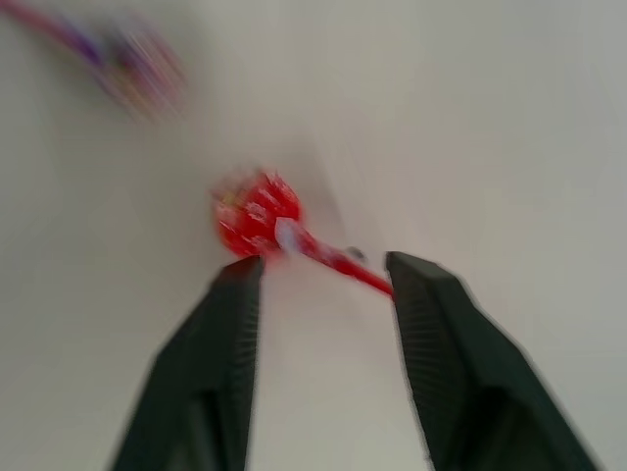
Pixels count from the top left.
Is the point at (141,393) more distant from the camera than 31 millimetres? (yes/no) Yes
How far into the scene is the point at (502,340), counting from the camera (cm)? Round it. Around 7 centimetres
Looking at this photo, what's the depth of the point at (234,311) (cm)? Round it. Around 7 centimetres
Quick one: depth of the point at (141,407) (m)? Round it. Around 0.06 metres
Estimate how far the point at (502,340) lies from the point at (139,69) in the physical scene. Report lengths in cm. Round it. Around 12 centimetres
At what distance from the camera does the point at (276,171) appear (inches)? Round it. Around 5 inches
